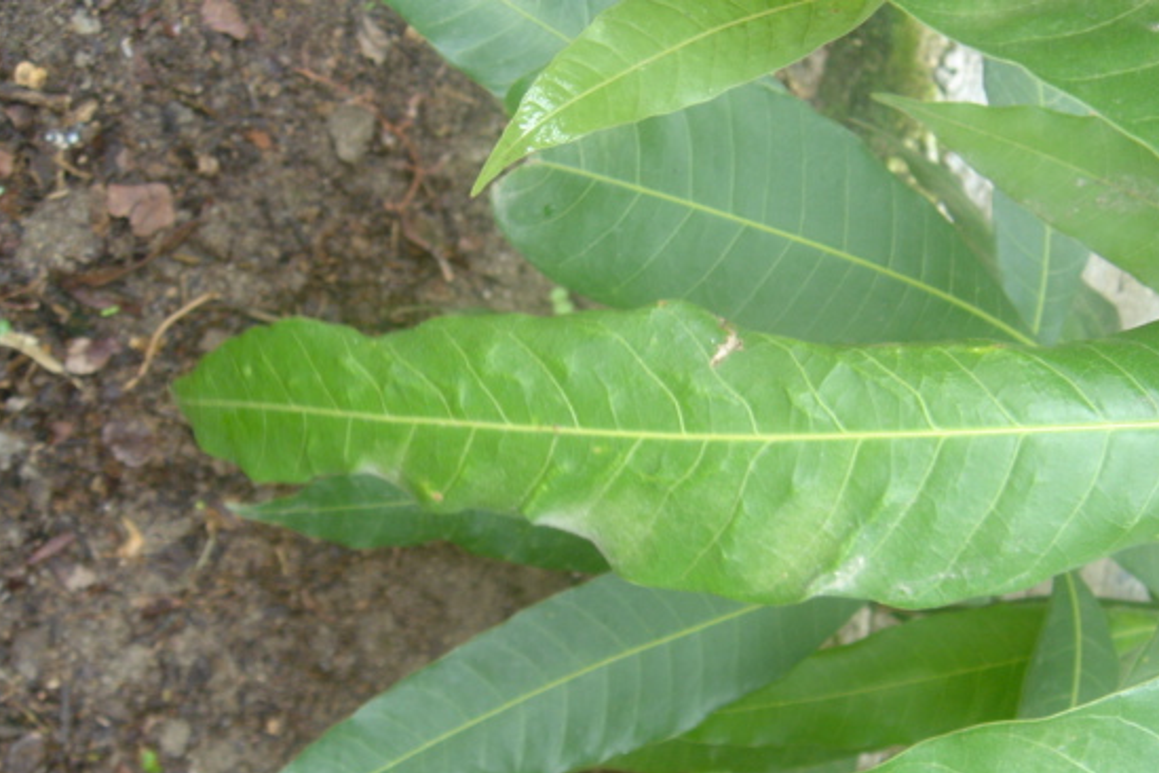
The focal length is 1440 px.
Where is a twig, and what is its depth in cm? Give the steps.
Location: (161, 332)
Edges: (121, 389), (207, 292)
Size in pixels = sqrt((207 - 121)^2 + (389 - 292)^2) = 130 px
True size ≈ 3.2 cm
Distance = focal length * true size / size in pixels = 1440 * 3.2 / 130 = 35.4 cm
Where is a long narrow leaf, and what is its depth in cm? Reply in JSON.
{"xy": [522, 710], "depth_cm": 31.3}
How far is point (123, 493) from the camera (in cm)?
35.9
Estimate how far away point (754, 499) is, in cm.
21.9
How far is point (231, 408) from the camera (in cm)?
25.2
